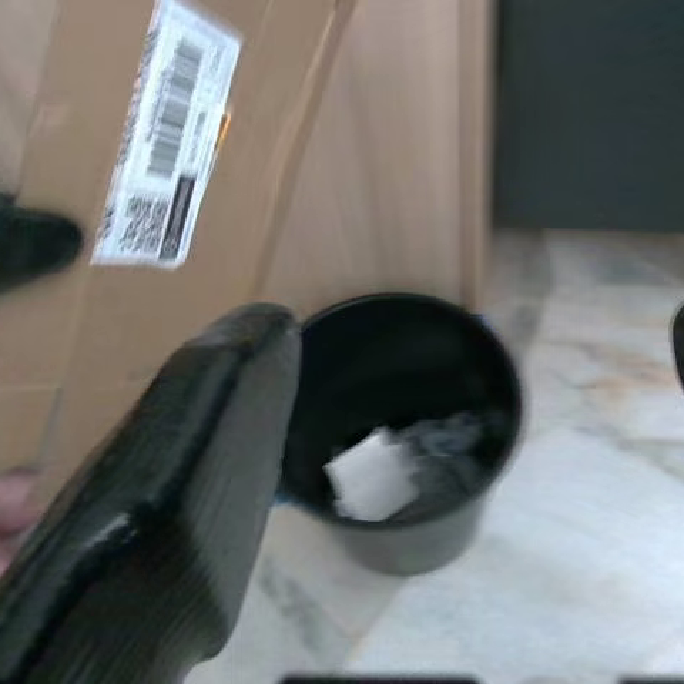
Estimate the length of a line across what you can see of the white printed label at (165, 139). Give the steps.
Actual size: about 3.3 cm
Edges: (125, 129), (213, 151)
Size in the image = sqrt((213 - 125)^2 + (151 - 129)^2) = 91 px
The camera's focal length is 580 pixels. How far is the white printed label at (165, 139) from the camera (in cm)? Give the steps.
Distance = focal length * actual size / size in the image = 580 * 3.3 / 91 = 21.0 cm
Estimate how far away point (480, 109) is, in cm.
52.2
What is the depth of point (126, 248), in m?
0.223
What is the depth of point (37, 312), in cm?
21.6
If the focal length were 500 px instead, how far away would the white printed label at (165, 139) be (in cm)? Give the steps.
Distance = focal length * actual size / size in the image = 500 * 3.3 / 91 = 18.1 cm
